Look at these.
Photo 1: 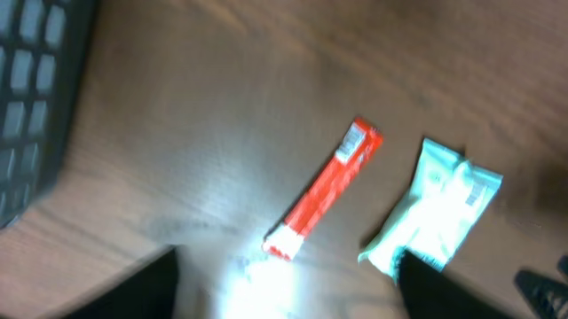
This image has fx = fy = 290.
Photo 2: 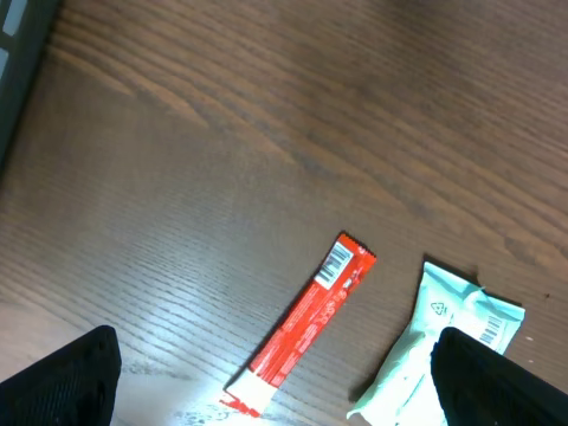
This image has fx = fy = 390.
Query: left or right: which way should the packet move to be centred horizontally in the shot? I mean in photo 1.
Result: left
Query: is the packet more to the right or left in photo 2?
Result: right
